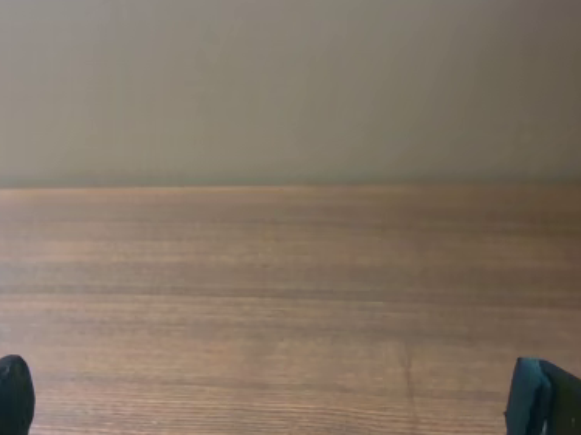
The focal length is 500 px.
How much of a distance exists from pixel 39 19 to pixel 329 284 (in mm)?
443

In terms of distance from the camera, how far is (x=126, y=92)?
23.32 inches

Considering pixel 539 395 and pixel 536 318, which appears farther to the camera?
pixel 536 318

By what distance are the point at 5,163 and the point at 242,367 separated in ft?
1.578

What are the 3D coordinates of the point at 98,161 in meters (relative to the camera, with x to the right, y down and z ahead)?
(-0.248, -0.072, 0.638)

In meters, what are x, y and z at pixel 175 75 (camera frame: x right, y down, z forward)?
(-0.135, -0.167, 0.580)

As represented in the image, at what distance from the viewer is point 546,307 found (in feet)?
1.327

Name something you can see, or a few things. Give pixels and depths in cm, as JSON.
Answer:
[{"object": "plain wall", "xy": [284, 45], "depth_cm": 55.9}]

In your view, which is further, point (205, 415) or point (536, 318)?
point (536, 318)

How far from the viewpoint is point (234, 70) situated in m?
0.574

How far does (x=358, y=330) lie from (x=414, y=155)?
29.7cm

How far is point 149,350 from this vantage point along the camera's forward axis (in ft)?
1.225

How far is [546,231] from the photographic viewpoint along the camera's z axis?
507 mm

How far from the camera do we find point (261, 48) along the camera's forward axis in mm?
561

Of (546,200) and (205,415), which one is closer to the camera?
(205,415)

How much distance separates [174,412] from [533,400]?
0.275 metres

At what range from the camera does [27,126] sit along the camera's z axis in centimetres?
61.9

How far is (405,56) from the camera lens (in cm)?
55.9
